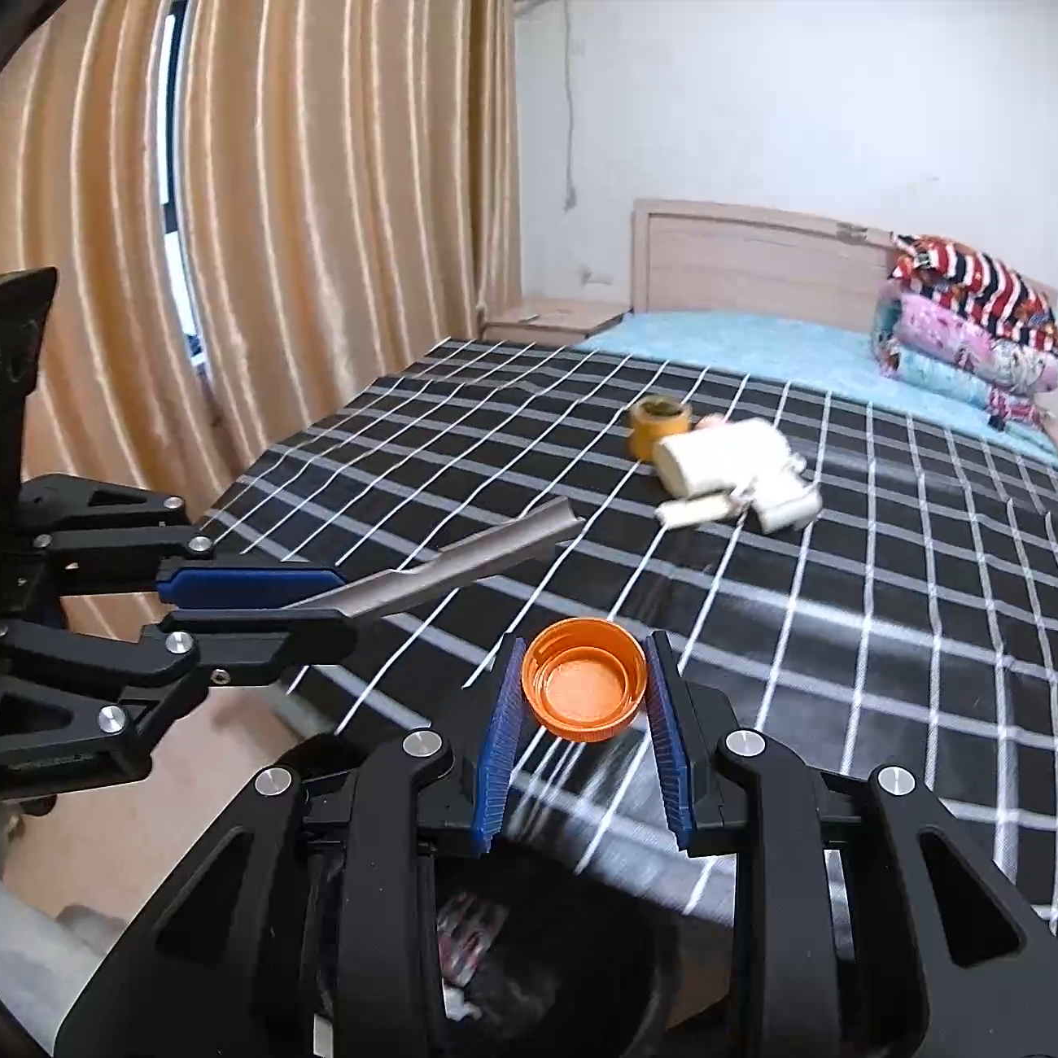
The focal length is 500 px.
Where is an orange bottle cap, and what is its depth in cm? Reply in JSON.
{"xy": [583, 670], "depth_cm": 11.8}
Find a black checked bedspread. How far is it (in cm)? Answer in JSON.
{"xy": [958, 622], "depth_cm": 25.0}
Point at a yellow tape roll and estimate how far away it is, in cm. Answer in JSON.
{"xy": [655, 417], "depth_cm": 39.1}
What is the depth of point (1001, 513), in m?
0.33
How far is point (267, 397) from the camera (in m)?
1.22
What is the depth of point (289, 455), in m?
0.44
